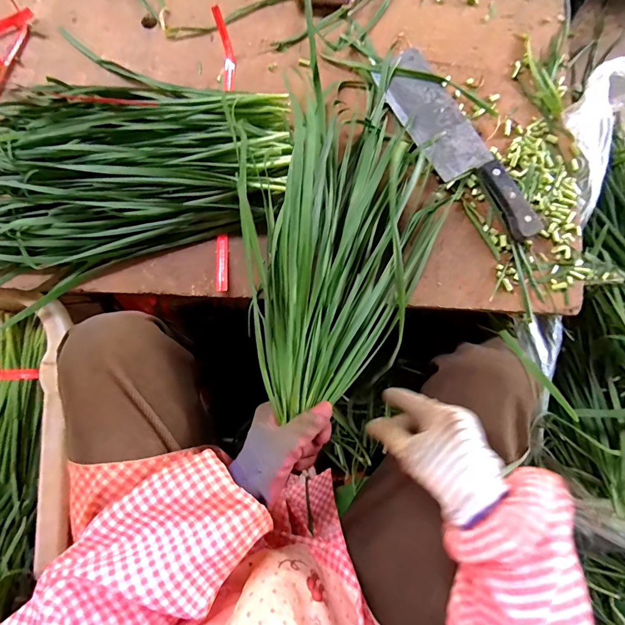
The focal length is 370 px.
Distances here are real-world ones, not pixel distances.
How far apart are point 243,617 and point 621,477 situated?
0.491 metres

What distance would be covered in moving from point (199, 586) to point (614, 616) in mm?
573

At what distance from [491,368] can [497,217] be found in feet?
0.572

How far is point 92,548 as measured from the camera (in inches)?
12.61

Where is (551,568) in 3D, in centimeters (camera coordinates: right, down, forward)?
(18.6, 20.0, 28.9)

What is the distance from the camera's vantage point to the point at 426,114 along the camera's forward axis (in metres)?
0.442

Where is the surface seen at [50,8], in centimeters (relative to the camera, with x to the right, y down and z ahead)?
(-34.2, -39.7, 48.5)

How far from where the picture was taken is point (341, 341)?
38.4 cm

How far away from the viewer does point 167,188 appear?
40.5 cm

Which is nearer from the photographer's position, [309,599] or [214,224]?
[309,599]

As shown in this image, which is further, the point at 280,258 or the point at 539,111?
the point at 539,111

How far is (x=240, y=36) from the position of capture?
46.7 centimetres

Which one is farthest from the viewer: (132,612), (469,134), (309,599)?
(469,134)

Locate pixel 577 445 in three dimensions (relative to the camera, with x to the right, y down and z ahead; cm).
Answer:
(37.6, 18.9, 52.7)

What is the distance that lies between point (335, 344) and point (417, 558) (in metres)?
0.239

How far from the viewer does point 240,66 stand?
0.460m

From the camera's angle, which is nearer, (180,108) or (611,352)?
(180,108)

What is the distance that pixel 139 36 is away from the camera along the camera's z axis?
18.51 inches

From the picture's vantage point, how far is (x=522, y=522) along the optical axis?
28.1cm

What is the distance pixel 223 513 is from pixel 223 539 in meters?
0.020

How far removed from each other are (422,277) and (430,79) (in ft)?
0.826

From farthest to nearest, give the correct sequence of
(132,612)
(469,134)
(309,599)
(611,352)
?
1. (611,352)
2. (469,134)
3. (309,599)
4. (132,612)

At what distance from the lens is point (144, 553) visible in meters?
0.311
